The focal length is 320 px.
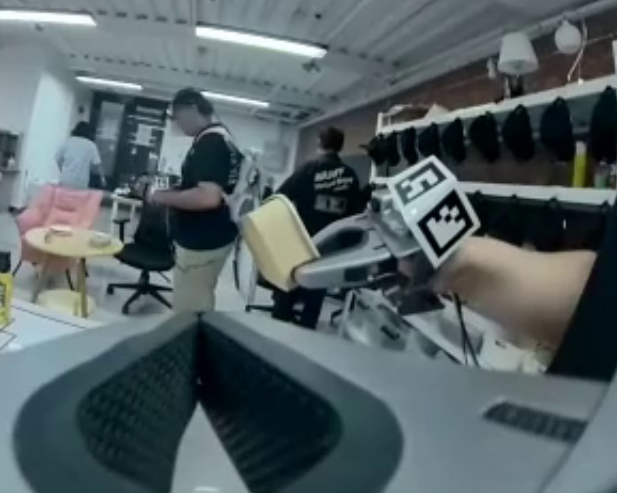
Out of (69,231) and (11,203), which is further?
(11,203)

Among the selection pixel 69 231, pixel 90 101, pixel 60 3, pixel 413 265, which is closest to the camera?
pixel 413 265

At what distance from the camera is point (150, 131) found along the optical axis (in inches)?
168.98

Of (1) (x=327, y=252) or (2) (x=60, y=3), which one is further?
(2) (x=60, y=3)

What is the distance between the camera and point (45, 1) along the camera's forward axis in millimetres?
1931

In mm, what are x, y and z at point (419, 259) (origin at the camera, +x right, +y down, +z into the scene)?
(111, 15, 343)

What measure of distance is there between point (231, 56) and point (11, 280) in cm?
406.6

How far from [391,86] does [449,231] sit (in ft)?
12.707

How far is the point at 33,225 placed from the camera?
6.999 ft

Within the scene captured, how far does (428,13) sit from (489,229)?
6.459 ft

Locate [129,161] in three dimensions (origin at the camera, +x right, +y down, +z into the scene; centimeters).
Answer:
(-267.4, -122.4, 423.8)

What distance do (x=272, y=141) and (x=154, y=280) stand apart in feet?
9.895

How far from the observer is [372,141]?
2771mm

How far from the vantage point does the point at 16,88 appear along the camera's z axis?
2.863m

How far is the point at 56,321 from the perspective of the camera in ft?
2.489

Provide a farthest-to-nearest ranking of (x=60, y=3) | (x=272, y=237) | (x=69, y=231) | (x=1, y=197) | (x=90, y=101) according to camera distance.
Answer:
(x=90, y=101) → (x=1, y=197) → (x=60, y=3) → (x=69, y=231) → (x=272, y=237)

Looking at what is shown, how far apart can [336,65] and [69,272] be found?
12.026ft

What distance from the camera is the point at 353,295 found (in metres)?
3.104

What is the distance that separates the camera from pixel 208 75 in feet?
14.038

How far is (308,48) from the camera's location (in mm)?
2557

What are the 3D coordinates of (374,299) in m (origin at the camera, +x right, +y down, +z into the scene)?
(0.554, 0.448, 2.896)

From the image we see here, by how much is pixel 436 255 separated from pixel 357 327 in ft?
8.658

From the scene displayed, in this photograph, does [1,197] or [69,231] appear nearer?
[69,231]
